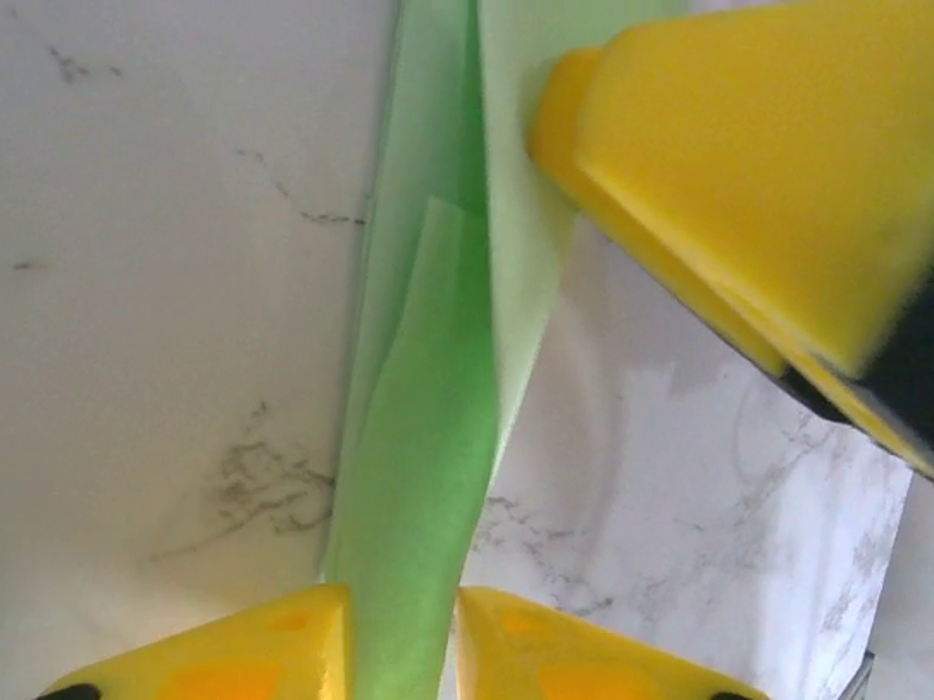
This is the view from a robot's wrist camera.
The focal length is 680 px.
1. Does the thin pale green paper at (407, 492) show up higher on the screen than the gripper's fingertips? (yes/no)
yes
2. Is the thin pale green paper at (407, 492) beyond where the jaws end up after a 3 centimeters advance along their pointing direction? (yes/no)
no
